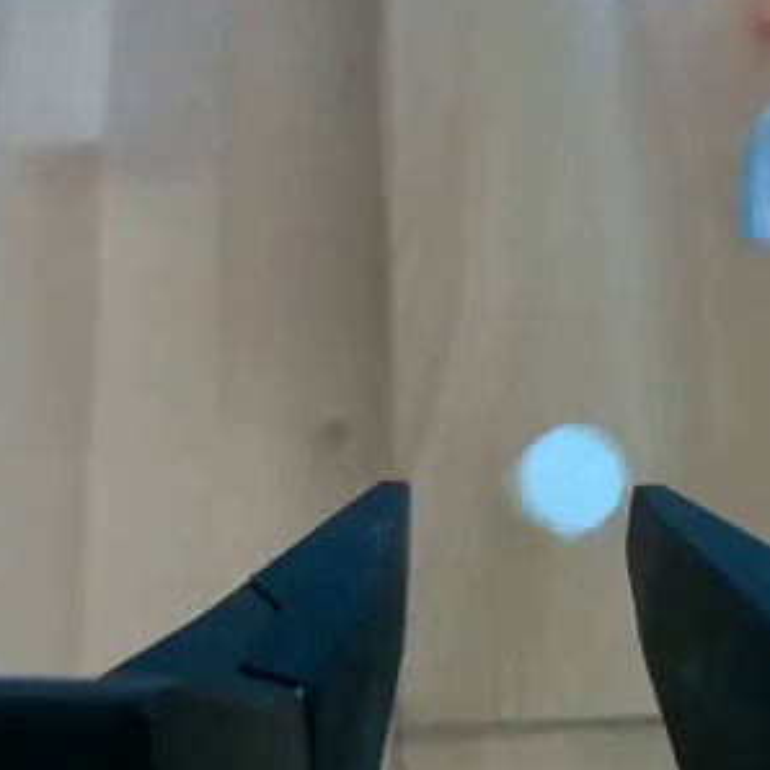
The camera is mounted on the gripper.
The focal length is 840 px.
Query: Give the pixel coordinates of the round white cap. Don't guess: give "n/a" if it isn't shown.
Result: x=572, y=476
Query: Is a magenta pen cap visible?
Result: no
